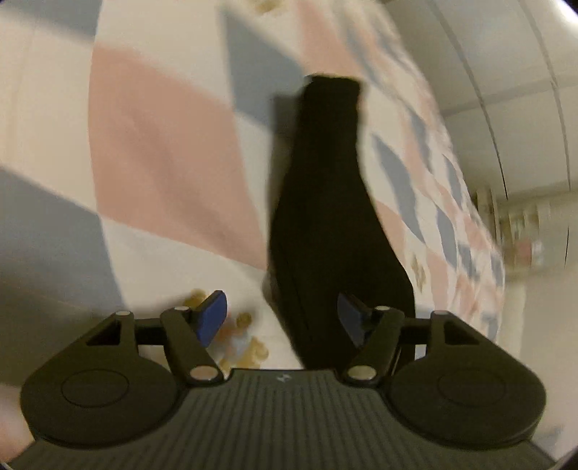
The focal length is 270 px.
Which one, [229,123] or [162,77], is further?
[229,123]

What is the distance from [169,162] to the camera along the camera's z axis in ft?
0.515

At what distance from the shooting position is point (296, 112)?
0.238 m

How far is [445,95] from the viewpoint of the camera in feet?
4.487

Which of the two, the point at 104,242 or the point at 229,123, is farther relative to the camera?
the point at 229,123

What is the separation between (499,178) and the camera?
4.940 ft

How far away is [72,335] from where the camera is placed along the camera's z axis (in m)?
0.100

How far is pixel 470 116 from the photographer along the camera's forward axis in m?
1.359

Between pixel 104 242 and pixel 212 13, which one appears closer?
pixel 104 242

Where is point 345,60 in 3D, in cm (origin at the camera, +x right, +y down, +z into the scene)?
(8.6, -23.9, 31.7)

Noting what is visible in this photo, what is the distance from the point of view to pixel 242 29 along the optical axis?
199mm

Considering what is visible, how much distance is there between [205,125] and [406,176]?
34.1 centimetres

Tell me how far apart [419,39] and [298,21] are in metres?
1.552

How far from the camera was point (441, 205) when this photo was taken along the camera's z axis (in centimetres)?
55.5

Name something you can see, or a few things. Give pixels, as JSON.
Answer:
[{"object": "wall", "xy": [506, 72]}]

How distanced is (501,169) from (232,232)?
210.0 centimetres

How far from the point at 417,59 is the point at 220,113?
173.7 centimetres

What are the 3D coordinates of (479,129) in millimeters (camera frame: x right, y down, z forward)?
(1321, -687, 1375)
